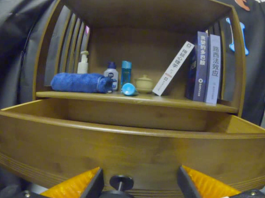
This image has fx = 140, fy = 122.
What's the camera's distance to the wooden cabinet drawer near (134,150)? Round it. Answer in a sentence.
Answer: The wooden cabinet drawer near (134,150) is at a depth of 14 centimetres.
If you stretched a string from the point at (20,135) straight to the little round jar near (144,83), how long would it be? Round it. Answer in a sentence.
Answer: distance from the point at (20,135) to the little round jar near (144,83) is roughly 47 centimetres
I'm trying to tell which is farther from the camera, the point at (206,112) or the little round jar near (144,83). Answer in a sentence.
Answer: Measured from the camera, the farther of the point at (206,112) and the little round jar near (144,83) is the little round jar near (144,83).
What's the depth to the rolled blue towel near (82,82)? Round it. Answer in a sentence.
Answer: The rolled blue towel near (82,82) appears at a camera distance of 38 centimetres.
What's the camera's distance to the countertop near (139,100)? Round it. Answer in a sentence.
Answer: The range from the camera to the countertop near (139,100) is 32 centimetres.
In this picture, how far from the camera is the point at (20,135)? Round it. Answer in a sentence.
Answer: The camera sees the point at (20,135) at a depth of 15 centimetres.
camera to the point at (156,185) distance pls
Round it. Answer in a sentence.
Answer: The distance from the camera to the point at (156,185) is 14 centimetres.
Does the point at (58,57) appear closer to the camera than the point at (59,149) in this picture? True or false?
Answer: false
